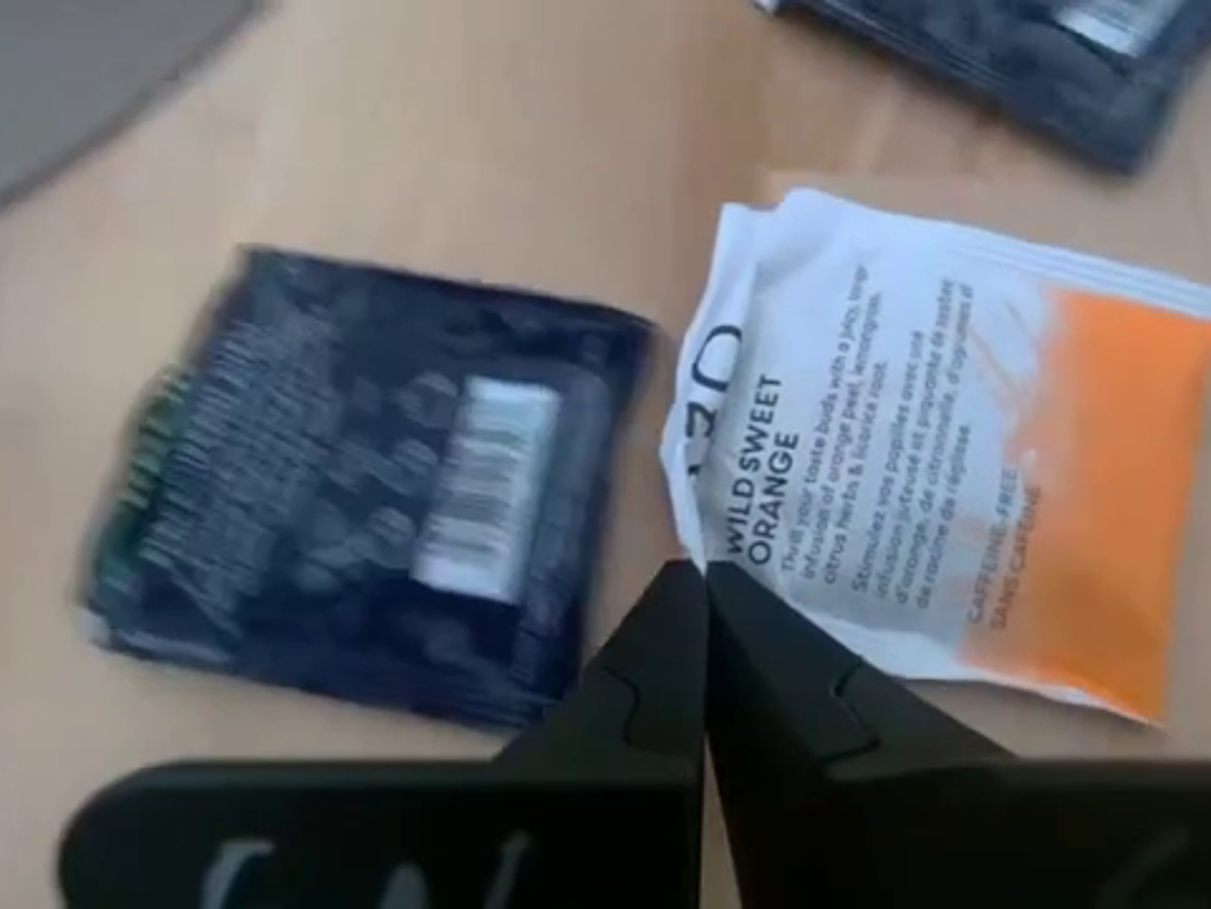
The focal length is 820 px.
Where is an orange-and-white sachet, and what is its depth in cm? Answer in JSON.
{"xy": [954, 481], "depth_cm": 11.0}
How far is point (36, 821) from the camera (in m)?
0.109
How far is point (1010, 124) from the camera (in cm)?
13.7
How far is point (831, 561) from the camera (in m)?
0.110
